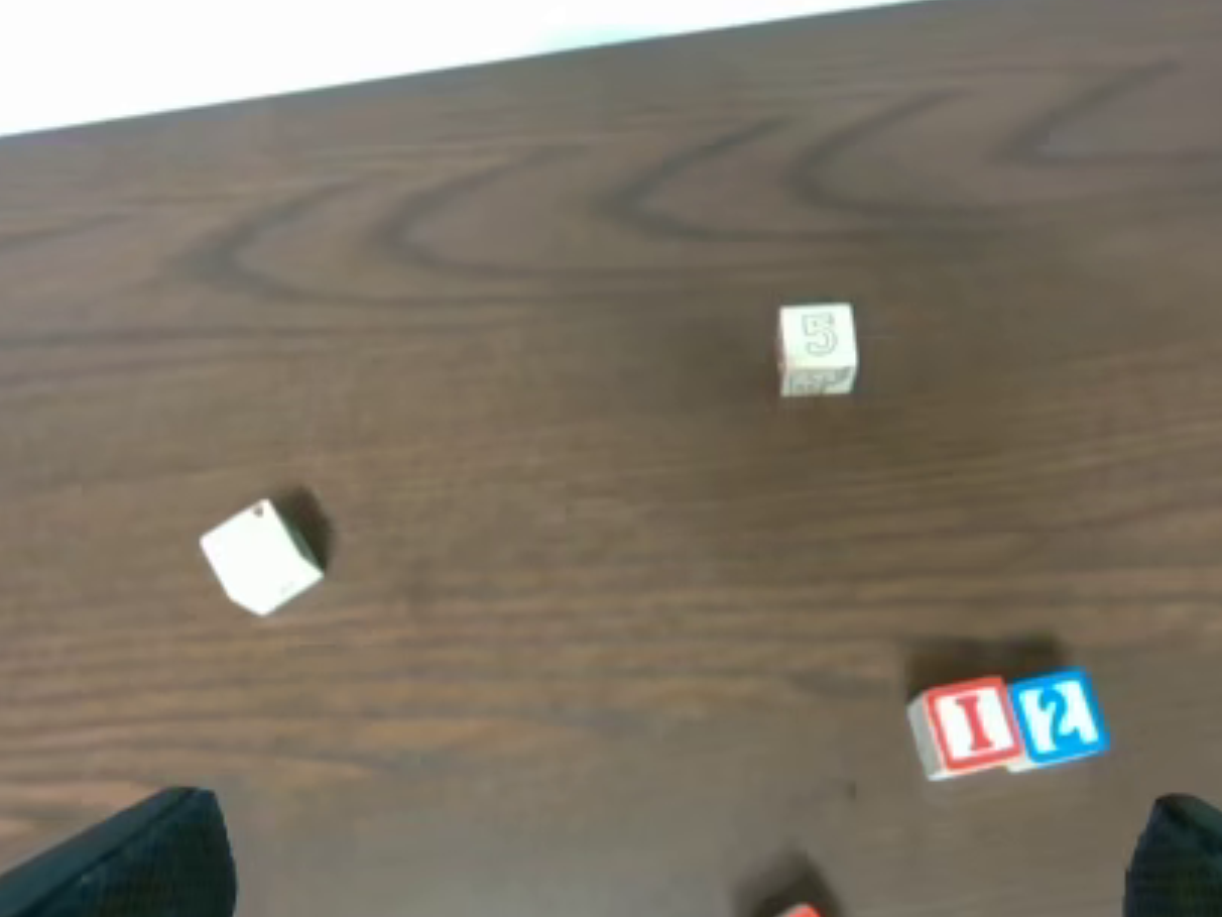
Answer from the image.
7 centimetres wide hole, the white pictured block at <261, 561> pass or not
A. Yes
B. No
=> A
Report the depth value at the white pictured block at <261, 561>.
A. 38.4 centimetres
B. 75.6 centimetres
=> A
